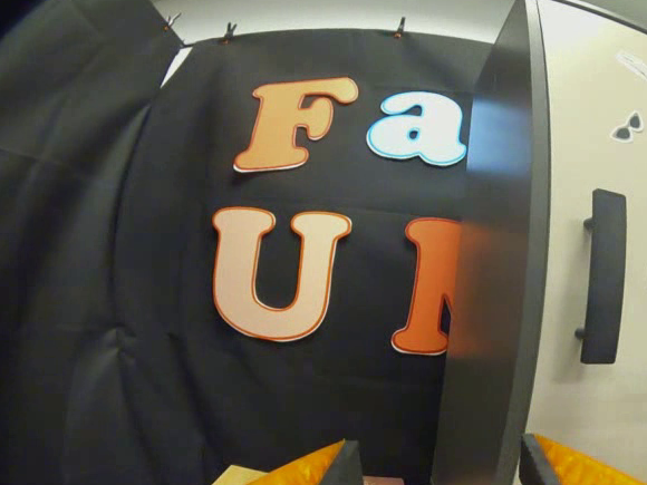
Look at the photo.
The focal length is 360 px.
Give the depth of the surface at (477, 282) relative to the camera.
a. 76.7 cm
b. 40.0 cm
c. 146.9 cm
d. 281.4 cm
b. 40.0 cm
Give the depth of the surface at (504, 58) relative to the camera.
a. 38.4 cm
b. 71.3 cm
a. 38.4 cm
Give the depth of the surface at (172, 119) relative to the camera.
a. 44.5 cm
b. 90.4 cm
b. 90.4 cm
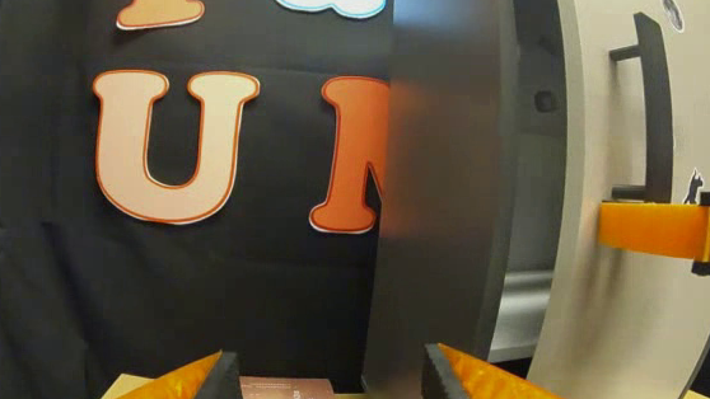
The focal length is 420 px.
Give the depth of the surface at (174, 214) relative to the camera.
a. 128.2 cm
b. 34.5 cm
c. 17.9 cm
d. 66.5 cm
d. 66.5 cm
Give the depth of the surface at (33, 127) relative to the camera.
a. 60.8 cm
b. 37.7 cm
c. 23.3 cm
a. 60.8 cm
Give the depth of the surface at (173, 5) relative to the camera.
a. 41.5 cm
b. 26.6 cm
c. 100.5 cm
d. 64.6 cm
d. 64.6 cm
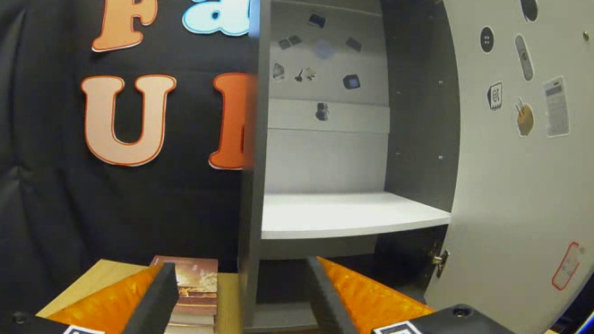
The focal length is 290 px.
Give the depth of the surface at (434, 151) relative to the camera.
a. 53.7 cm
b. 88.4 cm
a. 53.7 cm
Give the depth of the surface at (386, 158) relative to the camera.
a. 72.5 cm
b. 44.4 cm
a. 72.5 cm
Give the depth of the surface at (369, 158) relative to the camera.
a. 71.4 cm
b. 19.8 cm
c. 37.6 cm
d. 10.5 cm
a. 71.4 cm
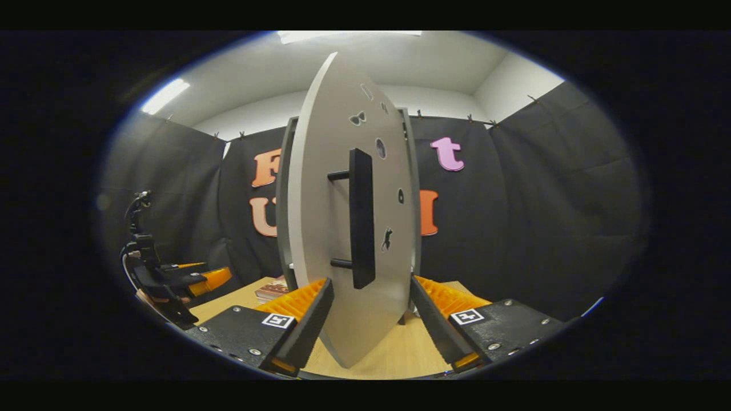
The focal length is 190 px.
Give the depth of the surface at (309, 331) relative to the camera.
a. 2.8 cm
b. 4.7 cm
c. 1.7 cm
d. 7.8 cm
d. 7.8 cm
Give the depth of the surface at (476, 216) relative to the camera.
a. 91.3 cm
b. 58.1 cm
a. 91.3 cm
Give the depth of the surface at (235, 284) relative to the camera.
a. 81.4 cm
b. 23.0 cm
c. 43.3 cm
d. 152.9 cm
a. 81.4 cm
